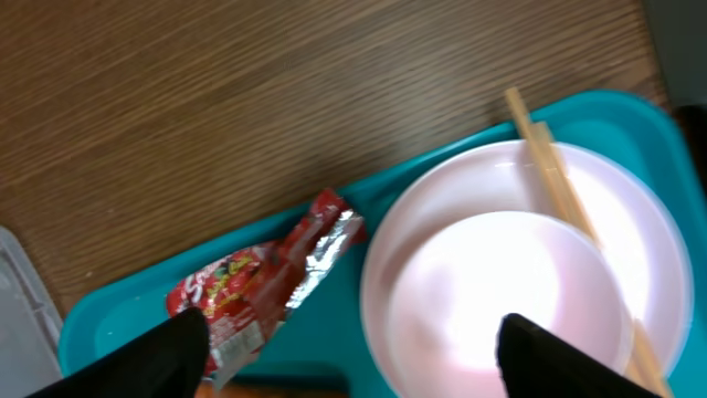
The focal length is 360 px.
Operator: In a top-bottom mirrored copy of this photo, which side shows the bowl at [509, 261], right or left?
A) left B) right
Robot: B
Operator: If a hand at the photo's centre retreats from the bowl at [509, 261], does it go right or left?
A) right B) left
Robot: B
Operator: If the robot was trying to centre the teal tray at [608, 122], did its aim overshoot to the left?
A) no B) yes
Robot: B
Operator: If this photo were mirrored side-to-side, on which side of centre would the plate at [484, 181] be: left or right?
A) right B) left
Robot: B
